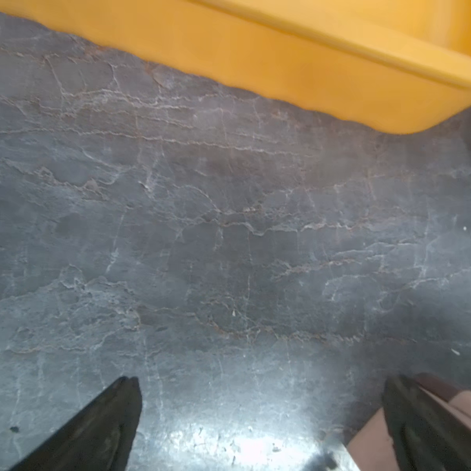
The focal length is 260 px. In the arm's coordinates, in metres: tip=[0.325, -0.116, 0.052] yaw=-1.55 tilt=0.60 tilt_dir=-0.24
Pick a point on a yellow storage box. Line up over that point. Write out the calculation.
Yellow storage box: pixel (389, 64)
Going straight down, the gripper lands at: (245, 347)
Gap right in the picture ≈ 0.043 m
Gap up in the picture ≈ 0.106 m
Picture right, in the arm's axes = (cos(yaw), sin(yaw)) = (cos(-1.55), sin(-1.55)) = (0.021, -1.000)
Picture up, in the arm's axes = (-sin(yaw), cos(yaw)) = (1.000, 0.021)
Move = gap right × picture right + gap up × picture up = 0.043 × (0.021, -1.000) + 0.106 × (1.000, 0.021) = (0.107, -0.041) m
Target = tip + move = (0.325, -0.116) + (0.107, -0.041) = (0.432, -0.157) m
Length of the move = √(0.107² + (-0.041)²) = 0.115 m
Already lined up (within 0.02 m)? 0.115 ≥ 0.02, so no
